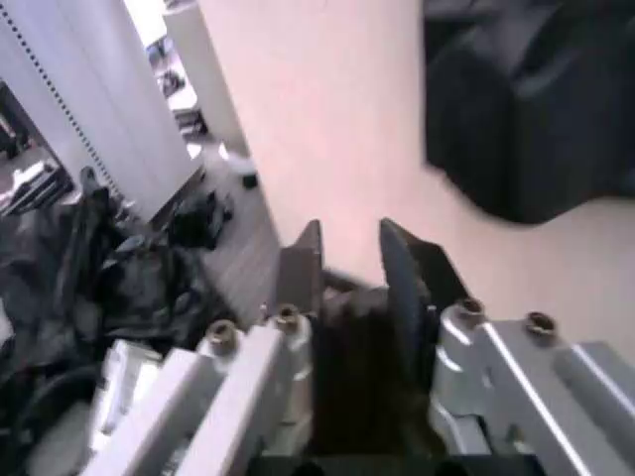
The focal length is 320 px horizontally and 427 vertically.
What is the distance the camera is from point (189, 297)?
802 mm

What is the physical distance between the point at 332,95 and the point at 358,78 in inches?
2.25

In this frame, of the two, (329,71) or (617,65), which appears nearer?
(617,65)

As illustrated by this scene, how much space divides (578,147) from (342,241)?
472mm

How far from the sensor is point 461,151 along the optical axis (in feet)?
1.074

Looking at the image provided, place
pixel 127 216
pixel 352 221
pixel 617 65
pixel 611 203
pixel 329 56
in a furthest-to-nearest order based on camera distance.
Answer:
1. pixel 127 216
2. pixel 352 221
3. pixel 329 56
4. pixel 611 203
5. pixel 617 65

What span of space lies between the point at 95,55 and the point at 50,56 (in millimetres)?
113

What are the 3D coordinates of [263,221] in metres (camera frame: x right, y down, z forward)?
(-0.177, -0.041, 1.075)

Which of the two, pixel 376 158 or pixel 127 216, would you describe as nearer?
pixel 376 158

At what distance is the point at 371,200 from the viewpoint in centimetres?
58.7

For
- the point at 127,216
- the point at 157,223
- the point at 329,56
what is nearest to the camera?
the point at 329,56

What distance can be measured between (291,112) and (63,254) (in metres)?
0.615

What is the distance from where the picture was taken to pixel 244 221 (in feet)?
3.618

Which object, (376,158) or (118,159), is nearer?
(376,158)

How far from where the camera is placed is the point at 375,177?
0.553m

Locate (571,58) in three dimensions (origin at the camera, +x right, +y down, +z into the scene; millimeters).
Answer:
(187, -99, 236)

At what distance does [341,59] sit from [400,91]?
9.4 centimetres

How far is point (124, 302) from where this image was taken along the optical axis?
2.523ft

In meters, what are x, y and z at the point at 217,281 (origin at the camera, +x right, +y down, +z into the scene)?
(-0.294, 0.096, 0.957)

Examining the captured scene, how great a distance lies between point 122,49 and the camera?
38.00 inches

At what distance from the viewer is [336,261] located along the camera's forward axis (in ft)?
2.490

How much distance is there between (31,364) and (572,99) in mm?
1061

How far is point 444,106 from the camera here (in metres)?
0.332
